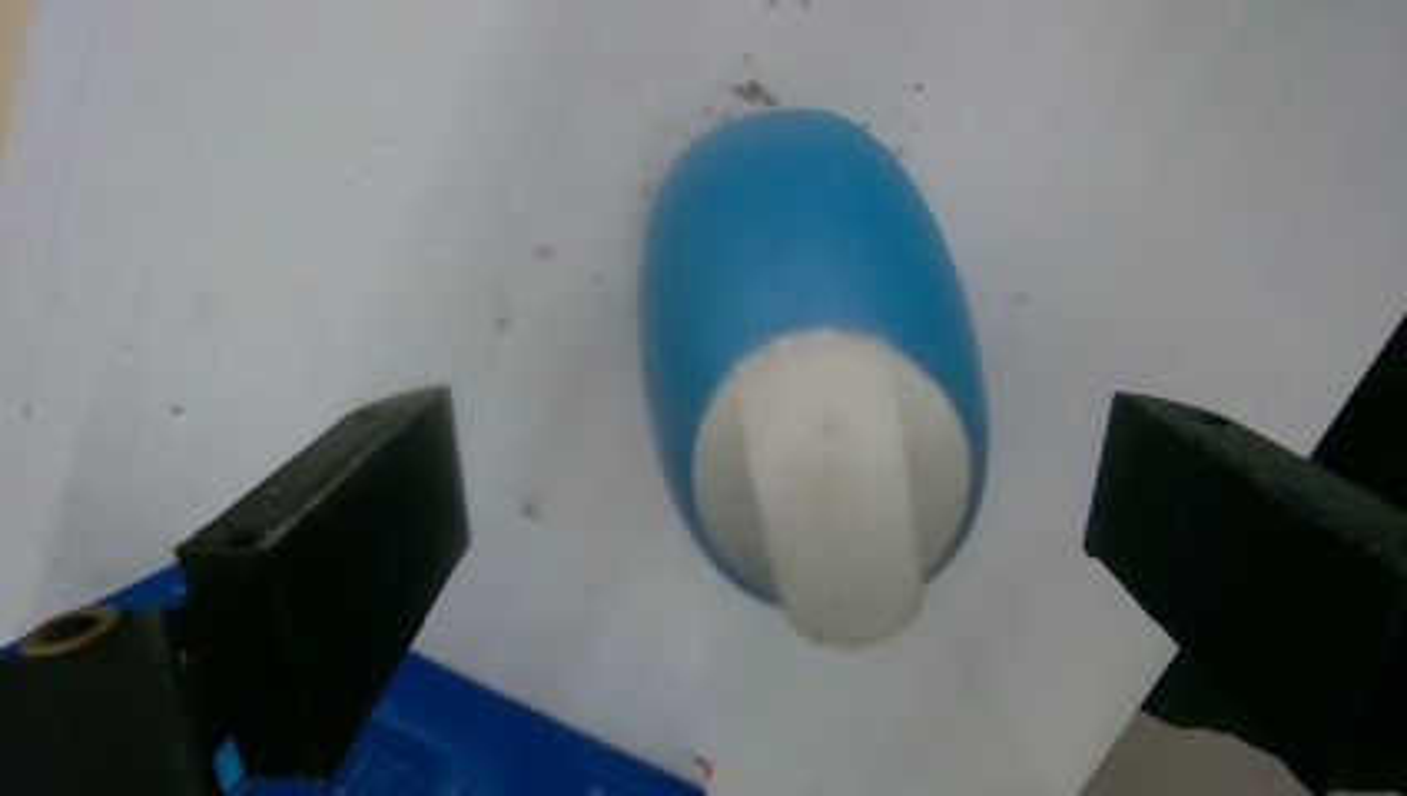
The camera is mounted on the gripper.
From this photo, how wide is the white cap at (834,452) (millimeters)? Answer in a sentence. The true width of the white cap at (834,452) is 31 mm.
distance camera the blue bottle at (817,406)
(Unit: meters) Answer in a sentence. Measured from the camera, the blue bottle at (817,406) is 0.079 m away.
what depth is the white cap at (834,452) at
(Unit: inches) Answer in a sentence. The white cap at (834,452) sits 3.0 in from the camera.
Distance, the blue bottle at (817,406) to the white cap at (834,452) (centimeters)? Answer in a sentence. Between the blue bottle at (817,406) and the white cap at (834,452), the distance is 0.6 cm.
